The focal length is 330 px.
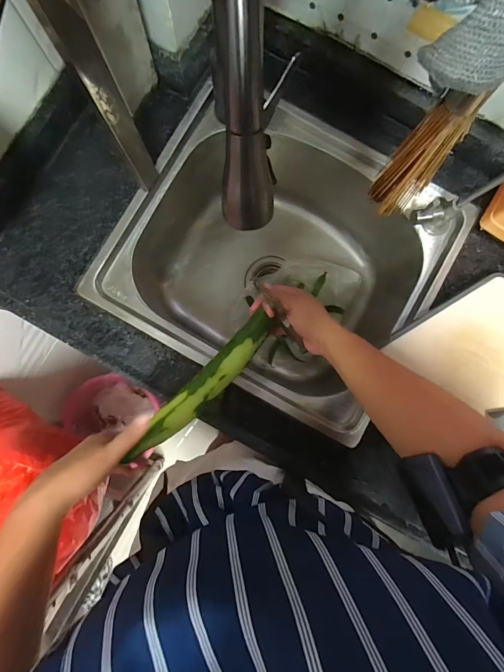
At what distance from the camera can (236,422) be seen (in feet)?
1.571

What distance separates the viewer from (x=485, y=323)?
18.22 inches

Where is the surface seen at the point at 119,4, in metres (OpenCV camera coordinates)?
(-0.144, -0.361, 0.364)

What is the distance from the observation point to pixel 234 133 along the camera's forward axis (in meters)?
0.249

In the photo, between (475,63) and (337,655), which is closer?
(475,63)

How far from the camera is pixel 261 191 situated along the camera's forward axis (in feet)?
0.970

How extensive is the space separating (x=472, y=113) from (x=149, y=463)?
48.14 inches

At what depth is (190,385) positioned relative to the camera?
1.399 feet

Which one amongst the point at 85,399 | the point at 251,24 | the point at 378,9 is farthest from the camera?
the point at 85,399

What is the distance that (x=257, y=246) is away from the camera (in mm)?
683

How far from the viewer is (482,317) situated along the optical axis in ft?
1.521

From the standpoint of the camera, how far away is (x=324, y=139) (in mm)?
521

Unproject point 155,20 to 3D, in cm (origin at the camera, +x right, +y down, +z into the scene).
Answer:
(-12.8, -41.9, 44.4)

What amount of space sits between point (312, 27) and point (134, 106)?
0.886ft

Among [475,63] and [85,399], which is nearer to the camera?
[475,63]

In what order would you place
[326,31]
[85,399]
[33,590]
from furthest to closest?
[85,399], [326,31], [33,590]

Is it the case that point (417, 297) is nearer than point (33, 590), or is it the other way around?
point (33, 590)

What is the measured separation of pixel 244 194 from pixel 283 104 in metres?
0.310

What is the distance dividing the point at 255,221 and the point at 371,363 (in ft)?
0.685

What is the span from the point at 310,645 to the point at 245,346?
301 mm

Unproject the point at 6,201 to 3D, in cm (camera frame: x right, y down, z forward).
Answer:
(-34.0, -18.7, 46.2)

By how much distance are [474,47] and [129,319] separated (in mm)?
441

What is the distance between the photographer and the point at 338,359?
1.359ft
